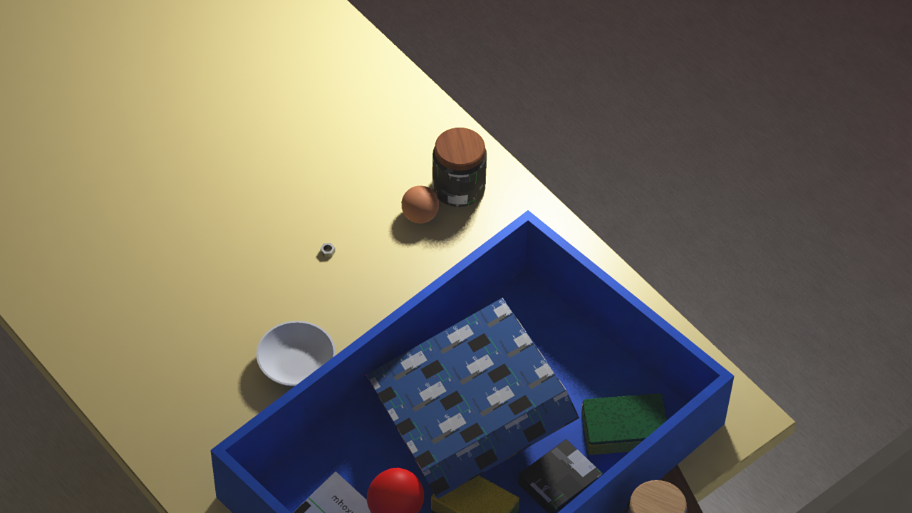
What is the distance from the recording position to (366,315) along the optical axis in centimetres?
338.0

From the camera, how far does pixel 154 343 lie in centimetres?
334.3

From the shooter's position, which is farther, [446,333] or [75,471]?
[75,471]

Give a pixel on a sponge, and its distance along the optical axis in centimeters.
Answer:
[620,422], 323.2 centimeters

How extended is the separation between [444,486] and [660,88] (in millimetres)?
1837

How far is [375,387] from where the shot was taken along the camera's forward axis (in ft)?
10.57

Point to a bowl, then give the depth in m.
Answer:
(293, 351), 3.334 m

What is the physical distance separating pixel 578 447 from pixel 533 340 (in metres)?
0.19

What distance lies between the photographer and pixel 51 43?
3.69 meters

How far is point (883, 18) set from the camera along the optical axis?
489.7 centimetres

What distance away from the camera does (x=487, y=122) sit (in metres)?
4.70

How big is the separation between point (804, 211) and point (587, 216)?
430 mm

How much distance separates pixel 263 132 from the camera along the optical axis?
141.29 inches

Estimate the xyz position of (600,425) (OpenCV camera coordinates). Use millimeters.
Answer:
(202, 236, 3228)

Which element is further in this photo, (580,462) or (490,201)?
(490,201)

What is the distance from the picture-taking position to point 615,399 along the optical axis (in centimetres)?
325.5

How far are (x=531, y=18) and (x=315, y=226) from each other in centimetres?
151.6

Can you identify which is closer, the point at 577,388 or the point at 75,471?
the point at 577,388

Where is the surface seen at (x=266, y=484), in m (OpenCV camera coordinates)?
(-0.261, 0.314, 3.198)
